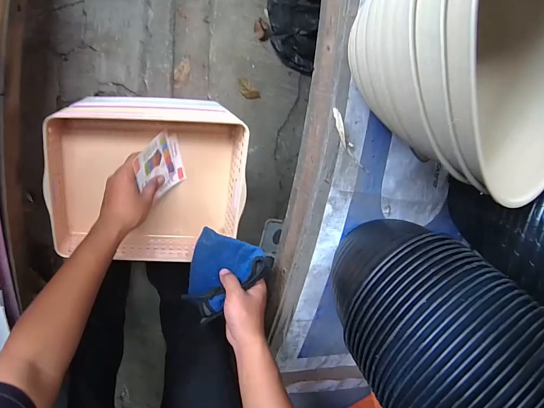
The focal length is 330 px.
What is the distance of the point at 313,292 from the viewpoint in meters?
0.526

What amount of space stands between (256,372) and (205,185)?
1.211 feet

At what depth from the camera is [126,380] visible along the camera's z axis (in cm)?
112.3

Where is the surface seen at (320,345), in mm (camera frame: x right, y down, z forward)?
(101, 264, 587)

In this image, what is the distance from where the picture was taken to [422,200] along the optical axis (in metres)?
0.524

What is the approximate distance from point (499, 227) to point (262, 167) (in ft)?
2.238

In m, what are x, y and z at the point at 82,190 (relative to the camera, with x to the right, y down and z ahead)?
(-0.363, -0.024, 0.567)

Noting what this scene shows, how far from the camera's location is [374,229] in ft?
1.533

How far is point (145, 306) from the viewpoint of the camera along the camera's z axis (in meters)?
1.032

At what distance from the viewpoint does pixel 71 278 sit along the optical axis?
0.338 metres

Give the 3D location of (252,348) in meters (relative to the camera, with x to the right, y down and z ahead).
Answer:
(-0.019, 0.194, 0.421)

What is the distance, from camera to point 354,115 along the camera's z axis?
0.433 m

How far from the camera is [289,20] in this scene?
759 mm

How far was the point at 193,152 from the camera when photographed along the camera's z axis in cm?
60.5

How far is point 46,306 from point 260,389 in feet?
0.959
